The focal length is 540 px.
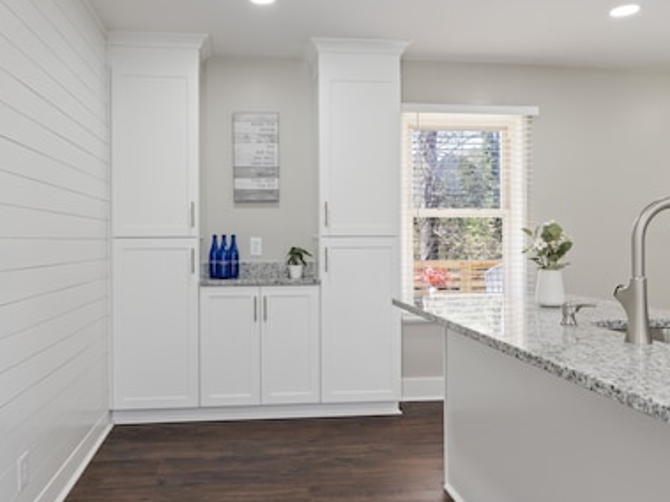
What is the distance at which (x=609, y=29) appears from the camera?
355 centimetres

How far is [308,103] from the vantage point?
397 centimetres

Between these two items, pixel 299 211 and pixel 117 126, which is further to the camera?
pixel 299 211

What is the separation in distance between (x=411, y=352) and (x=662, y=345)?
8.94 ft

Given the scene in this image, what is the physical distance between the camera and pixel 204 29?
3.32 metres

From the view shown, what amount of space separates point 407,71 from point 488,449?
2.89 meters

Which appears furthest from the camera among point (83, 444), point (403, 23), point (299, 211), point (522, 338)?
point (299, 211)

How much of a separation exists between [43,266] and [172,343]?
4.46 ft

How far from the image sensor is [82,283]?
110 inches

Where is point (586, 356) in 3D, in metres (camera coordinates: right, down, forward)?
(0.59, 0.25, 1.34)

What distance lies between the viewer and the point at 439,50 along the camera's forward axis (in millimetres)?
3904

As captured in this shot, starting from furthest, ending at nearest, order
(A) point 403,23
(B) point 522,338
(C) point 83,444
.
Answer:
(A) point 403,23
(C) point 83,444
(B) point 522,338

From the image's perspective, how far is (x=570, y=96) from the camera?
4.36 meters

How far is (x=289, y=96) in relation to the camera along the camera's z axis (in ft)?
12.9

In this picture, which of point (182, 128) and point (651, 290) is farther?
point (651, 290)

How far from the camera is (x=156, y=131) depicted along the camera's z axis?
3396 millimetres

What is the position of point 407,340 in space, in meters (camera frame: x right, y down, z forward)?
(0.53, 0.67, 4.12)

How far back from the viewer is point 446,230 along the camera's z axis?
14.0 feet

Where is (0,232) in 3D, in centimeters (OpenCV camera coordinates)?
(-118, -7, 180)

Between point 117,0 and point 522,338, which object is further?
point 117,0

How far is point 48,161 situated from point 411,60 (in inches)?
110

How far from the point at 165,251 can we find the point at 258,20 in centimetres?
157

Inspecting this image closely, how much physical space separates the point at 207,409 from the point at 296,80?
7.98 ft
